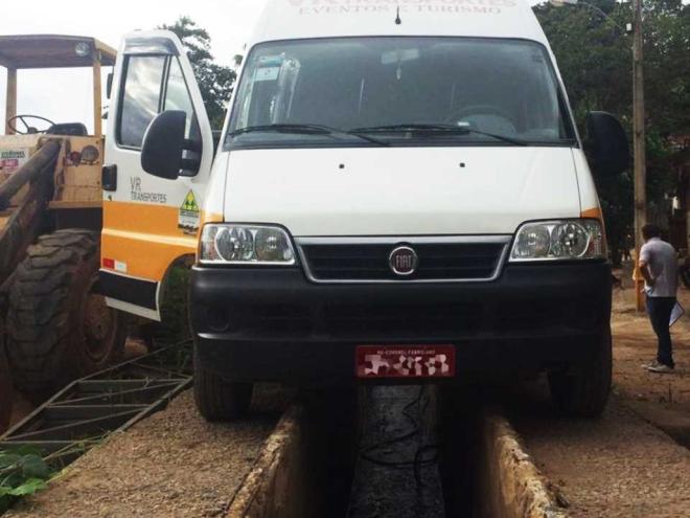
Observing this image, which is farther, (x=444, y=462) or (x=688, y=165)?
(x=688, y=165)

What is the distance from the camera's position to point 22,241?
23.6 feet

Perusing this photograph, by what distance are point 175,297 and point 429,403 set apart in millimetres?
2685

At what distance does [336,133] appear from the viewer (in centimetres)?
463

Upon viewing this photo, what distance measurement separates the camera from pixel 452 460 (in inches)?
232

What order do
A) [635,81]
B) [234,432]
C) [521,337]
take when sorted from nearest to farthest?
[521,337], [234,432], [635,81]

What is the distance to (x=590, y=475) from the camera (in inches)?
155

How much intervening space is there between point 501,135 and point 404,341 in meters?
1.31

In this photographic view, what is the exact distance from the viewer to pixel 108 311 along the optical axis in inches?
285

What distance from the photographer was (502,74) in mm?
5059

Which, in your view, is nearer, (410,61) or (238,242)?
(238,242)

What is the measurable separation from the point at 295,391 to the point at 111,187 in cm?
204

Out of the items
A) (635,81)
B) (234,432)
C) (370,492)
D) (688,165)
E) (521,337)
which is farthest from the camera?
(688,165)

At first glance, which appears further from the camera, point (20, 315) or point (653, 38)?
point (653, 38)

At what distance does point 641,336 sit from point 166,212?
32.9ft

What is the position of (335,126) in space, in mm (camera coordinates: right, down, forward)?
(-53, -707, 4758)

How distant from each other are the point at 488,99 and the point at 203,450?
2.42 meters

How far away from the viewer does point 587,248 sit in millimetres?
4180

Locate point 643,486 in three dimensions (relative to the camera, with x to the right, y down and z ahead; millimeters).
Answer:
(1262, 959, 3779)

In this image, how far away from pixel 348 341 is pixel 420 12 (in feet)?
7.67

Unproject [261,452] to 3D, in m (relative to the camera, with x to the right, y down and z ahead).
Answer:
(-0.37, 0.86, 3.98)

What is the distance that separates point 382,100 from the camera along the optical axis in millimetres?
4887

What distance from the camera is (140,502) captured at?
3680mm
